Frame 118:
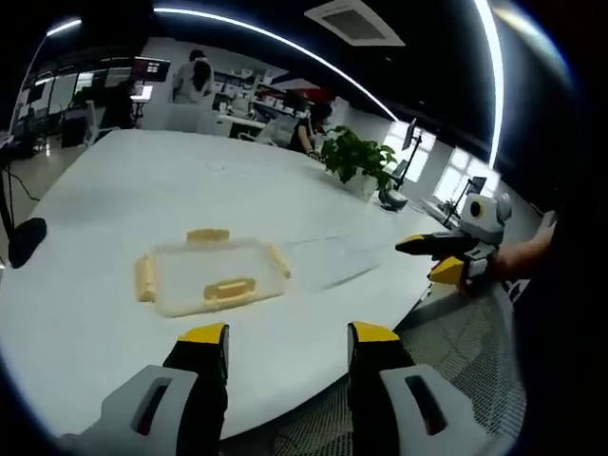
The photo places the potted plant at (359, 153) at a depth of 780 mm.
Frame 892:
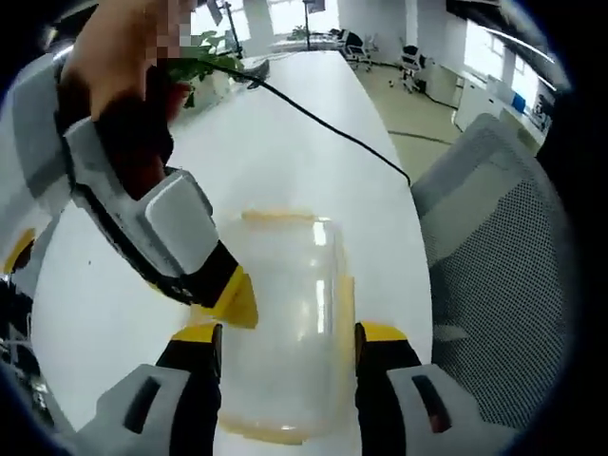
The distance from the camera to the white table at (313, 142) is 339 mm.
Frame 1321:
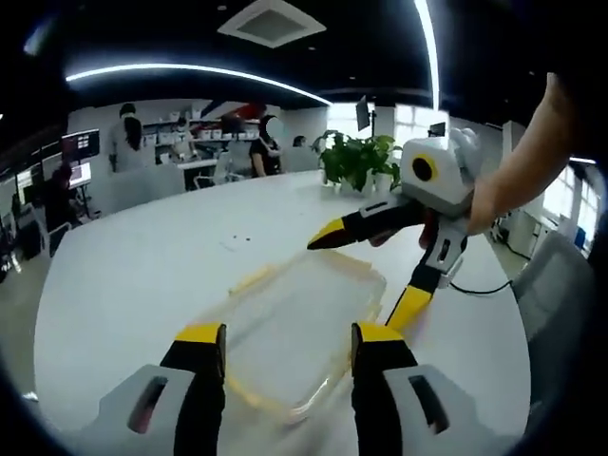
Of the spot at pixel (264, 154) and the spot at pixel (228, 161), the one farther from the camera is the spot at pixel (228, 161).
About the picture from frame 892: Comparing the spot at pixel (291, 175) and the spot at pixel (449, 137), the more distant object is the spot at pixel (449, 137).
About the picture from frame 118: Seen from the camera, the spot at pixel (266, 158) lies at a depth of 888 mm.
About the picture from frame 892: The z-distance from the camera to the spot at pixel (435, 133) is 1632 mm.
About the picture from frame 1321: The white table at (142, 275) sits 269 mm from the camera.
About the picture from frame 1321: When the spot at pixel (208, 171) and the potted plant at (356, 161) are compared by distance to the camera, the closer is the potted plant at (356, 161).
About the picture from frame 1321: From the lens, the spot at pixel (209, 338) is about 83 mm away.
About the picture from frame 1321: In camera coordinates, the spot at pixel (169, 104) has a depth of 3160 mm.
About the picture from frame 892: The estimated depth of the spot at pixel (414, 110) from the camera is 1920 mm.
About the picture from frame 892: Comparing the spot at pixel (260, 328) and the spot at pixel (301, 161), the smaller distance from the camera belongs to the spot at pixel (260, 328).
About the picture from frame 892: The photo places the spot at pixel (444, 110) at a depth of 1967 mm.
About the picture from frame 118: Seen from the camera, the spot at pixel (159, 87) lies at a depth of 2074 mm.
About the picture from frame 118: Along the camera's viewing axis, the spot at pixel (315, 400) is 143 mm out.
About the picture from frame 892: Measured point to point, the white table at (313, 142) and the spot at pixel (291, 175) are 93 mm apart.
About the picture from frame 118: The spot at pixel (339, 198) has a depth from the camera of 745 mm.
